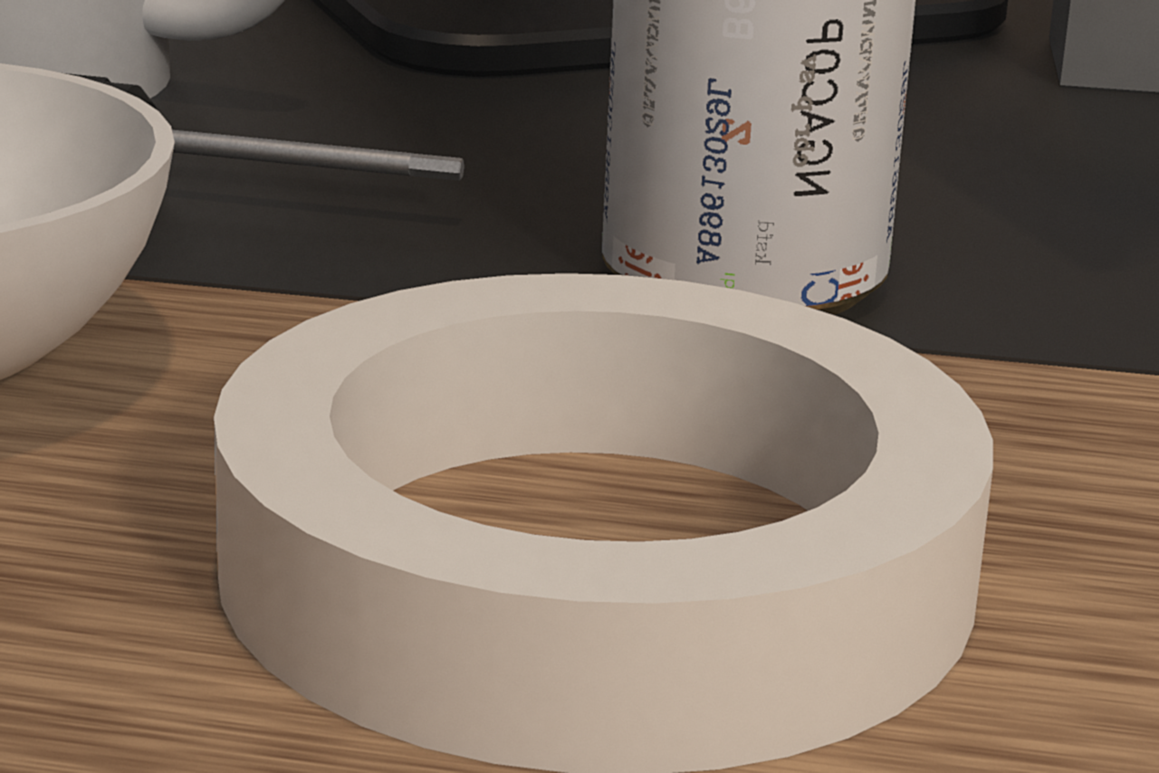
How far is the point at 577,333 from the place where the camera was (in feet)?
1.22

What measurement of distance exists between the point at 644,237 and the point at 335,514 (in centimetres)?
13.6

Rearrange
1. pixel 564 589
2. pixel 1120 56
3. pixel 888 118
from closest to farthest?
pixel 564 589 → pixel 888 118 → pixel 1120 56

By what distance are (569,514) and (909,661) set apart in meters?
0.07

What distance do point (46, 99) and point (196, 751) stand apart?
6.57 inches

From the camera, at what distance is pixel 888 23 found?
411 millimetres

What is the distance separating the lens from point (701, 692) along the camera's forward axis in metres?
0.29

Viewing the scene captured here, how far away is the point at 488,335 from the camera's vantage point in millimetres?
367

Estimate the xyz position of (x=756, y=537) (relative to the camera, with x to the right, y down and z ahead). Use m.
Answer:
(0.022, 0.019, 0.303)

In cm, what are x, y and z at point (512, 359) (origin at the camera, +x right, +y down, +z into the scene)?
(-1.0, -0.4, 37.0)

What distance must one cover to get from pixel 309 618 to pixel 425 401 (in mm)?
67

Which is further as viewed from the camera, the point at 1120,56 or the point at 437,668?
the point at 1120,56

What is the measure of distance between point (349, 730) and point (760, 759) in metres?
0.05

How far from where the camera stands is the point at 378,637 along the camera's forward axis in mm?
297

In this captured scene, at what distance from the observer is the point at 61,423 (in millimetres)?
382

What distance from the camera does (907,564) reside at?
30.2 cm

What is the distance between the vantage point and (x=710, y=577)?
0.29 metres

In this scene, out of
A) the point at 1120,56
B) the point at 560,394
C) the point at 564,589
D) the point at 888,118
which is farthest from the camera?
the point at 1120,56

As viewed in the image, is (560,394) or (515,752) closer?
(515,752)

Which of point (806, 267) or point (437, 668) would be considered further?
point (806, 267)

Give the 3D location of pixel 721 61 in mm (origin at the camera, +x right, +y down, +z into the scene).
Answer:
(24, -55, 406)

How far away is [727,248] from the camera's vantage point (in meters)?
0.42

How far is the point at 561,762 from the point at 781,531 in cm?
4.0
